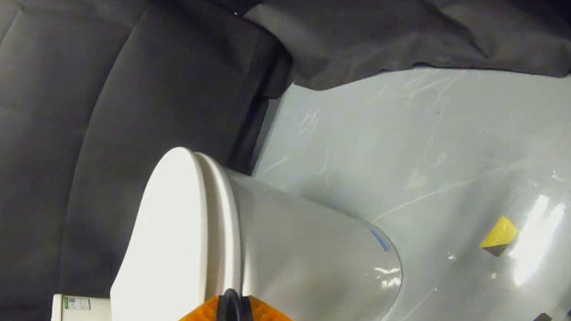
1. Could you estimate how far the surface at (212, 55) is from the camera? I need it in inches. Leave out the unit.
32
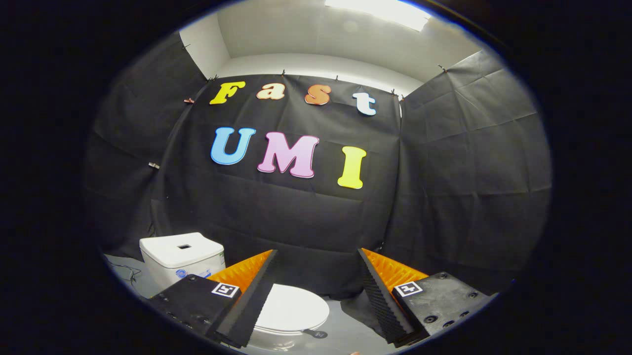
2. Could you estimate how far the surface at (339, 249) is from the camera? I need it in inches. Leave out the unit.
38
